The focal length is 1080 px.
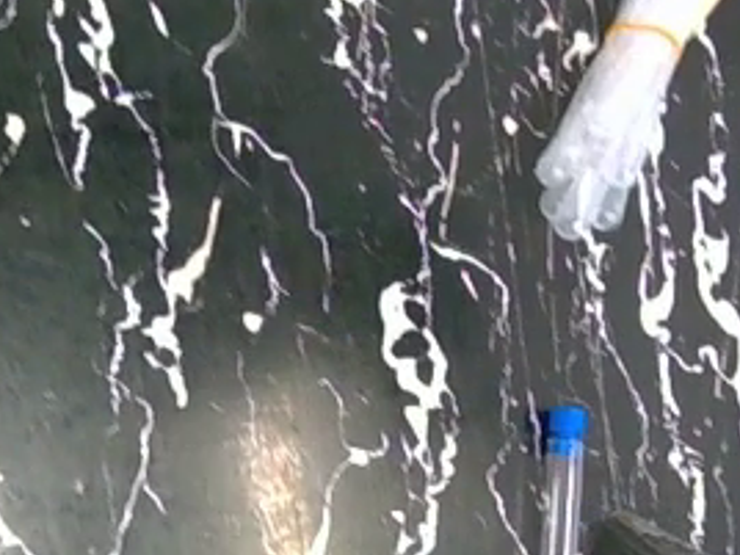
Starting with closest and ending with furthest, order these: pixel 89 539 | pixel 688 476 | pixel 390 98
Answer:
pixel 89 539
pixel 390 98
pixel 688 476

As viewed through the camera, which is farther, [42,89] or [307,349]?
[307,349]

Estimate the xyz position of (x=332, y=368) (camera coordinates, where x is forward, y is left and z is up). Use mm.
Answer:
(348, 12, -30)

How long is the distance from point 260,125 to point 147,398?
95 mm

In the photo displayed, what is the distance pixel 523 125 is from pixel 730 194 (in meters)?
0.123

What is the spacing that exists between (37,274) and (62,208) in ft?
0.068

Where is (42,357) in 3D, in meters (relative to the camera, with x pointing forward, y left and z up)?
(0.291, 0.090, -0.022)

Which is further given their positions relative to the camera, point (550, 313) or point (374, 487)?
point (550, 313)

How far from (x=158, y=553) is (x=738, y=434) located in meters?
0.275

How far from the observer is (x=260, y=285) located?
13.26 inches

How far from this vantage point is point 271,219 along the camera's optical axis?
1.123ft

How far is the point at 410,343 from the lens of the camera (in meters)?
0.368

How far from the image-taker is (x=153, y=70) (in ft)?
1.067

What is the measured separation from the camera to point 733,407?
46.8 centimetres

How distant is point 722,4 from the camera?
1.638ft

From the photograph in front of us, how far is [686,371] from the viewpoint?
453 millimetres

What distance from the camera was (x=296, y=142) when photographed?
1.157ft

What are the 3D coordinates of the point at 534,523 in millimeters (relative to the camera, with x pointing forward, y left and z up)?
(391, -60, -90)

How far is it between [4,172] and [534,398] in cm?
20.6

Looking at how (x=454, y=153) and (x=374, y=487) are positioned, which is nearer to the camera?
(x=374, y=487)

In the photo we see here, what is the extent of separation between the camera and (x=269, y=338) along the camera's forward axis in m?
0.336

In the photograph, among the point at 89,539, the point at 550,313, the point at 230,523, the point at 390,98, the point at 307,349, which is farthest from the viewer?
the point at 550,313

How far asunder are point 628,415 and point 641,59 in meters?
0.135
